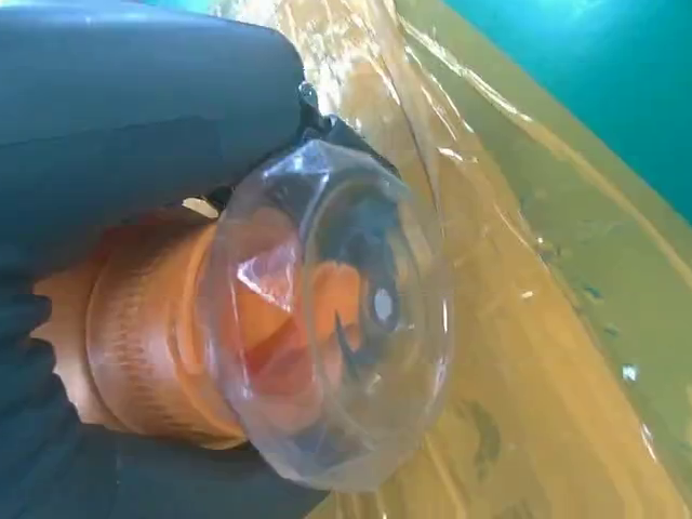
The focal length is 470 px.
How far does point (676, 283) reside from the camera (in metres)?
0.114

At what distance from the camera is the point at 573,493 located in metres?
0.106

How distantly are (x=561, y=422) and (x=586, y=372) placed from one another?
0.047 feet

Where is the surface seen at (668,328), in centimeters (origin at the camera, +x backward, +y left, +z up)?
(-11.1, -8.2, -1.7)

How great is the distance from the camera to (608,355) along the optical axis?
115 millimetres

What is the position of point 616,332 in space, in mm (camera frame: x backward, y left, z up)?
(-116, -71, -19)

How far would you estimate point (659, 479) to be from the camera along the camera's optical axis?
0.099 meters

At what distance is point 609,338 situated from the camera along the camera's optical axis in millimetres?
116

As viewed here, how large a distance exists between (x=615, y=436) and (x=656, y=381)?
17 millimetres

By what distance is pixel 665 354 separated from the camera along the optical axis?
0.108 m

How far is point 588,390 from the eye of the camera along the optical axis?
4.45 inches

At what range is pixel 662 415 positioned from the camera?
104 mm

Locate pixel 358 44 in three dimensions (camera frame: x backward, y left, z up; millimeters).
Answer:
(-225, -6, 104)

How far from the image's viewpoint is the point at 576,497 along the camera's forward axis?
10.6cm
